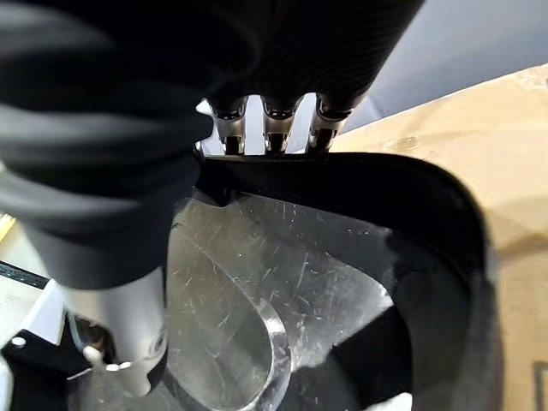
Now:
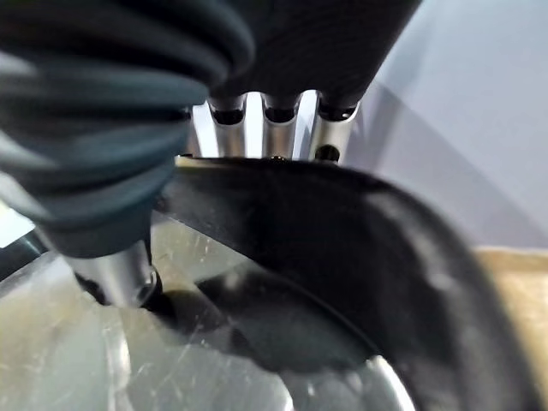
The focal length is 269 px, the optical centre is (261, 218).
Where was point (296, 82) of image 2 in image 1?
on the gripper
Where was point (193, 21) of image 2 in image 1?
on the gripper
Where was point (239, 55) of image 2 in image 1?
on the gripper
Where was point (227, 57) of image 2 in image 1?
on the gripper
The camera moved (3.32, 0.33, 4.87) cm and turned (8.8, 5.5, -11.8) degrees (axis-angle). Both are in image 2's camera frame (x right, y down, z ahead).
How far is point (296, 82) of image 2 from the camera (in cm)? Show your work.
Match in image 1: it moves with the camera, so can't triangulate
Estimated depth ~ 8.5 cm
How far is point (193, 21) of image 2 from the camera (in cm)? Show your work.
Match in image 1: it moves with the camera, so can't triangulate
Estimated depth ~ 4.7 cm
